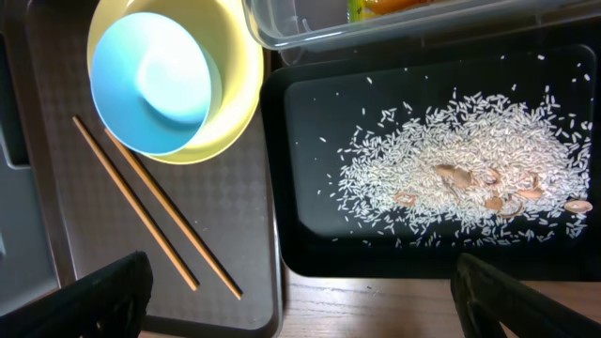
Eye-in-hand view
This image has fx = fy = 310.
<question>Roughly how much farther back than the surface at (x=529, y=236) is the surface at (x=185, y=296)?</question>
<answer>approximately 0.098 m</answer>
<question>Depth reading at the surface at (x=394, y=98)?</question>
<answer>approximately 0.266 m</answer>
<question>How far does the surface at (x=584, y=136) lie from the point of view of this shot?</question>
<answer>approximately 0.241 m</answer>
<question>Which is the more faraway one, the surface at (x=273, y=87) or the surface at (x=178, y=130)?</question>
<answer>the surface at (x=178, y=130)</answer>
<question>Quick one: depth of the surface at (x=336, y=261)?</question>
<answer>approximately 0.297 m</answer>
